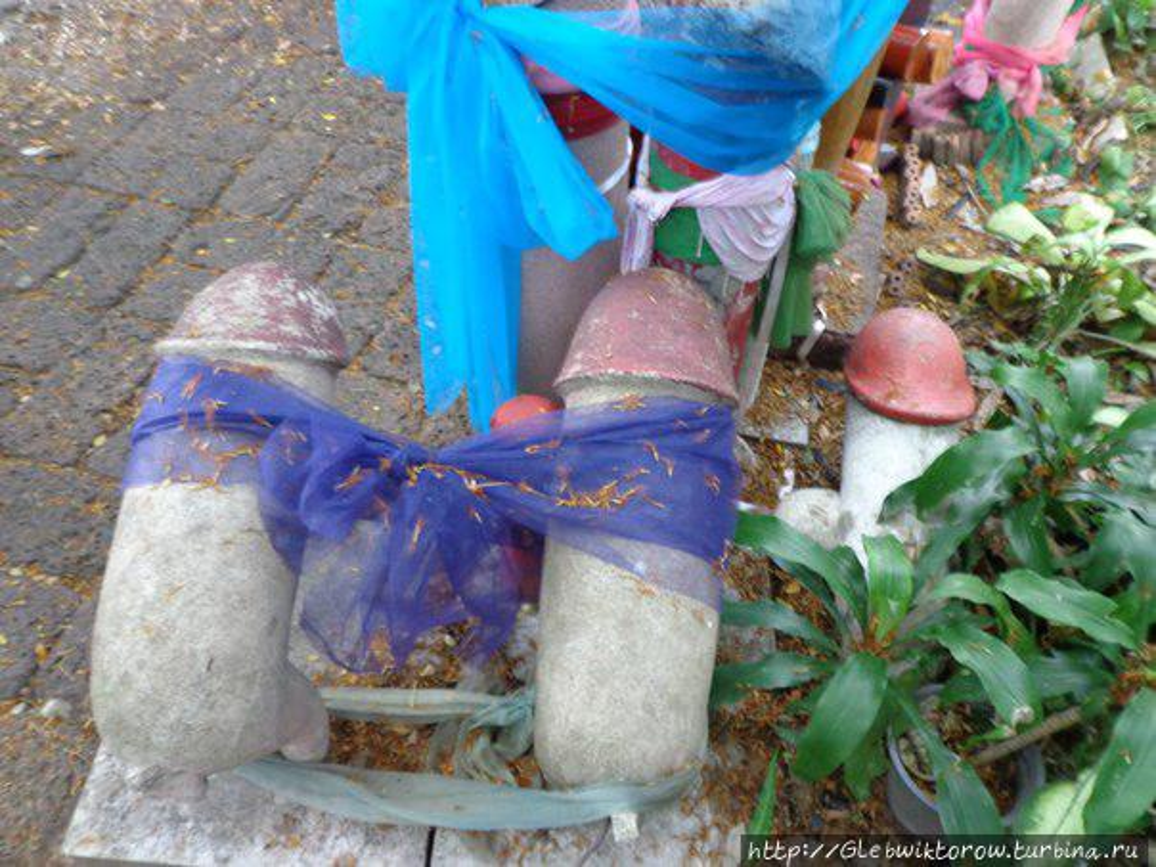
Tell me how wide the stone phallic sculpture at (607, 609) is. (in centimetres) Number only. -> 13.9
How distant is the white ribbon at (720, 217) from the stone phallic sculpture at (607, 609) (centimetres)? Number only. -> 39.6
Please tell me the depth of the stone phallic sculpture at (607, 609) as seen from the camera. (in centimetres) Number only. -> 100.8
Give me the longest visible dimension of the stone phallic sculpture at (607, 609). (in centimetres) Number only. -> 42.9
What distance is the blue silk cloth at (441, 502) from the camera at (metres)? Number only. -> 1.036
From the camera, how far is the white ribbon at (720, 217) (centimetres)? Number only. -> 115.2
